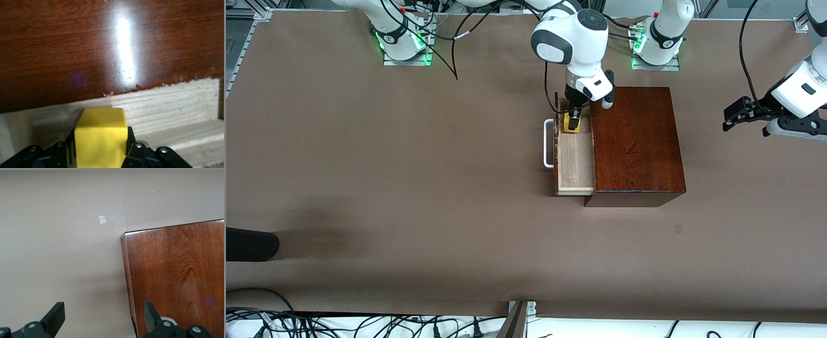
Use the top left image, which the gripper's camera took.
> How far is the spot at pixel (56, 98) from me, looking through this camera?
94 mm
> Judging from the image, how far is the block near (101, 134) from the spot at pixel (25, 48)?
89 mm
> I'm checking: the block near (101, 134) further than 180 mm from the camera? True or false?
false
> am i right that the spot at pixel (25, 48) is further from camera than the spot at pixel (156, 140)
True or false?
false
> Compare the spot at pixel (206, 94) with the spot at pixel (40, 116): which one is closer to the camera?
the spot at pixel (40, 116)
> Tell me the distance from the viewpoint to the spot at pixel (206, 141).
189 mm
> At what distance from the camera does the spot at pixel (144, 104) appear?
204 mm
